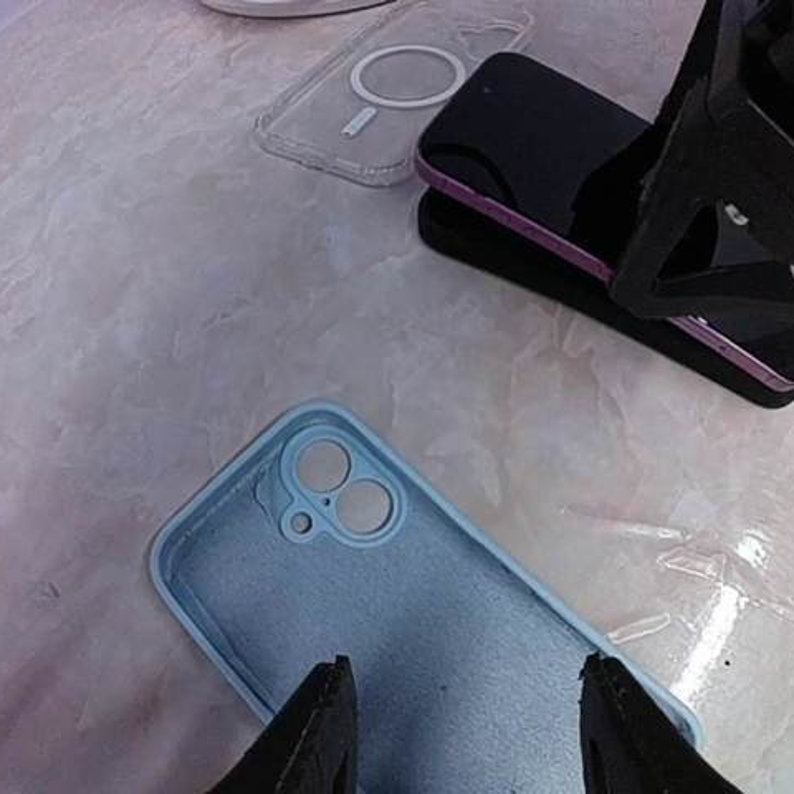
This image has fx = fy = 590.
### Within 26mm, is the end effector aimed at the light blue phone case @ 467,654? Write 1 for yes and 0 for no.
0

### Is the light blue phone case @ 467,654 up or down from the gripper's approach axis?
down

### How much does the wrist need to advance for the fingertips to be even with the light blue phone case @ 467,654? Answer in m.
0.039m

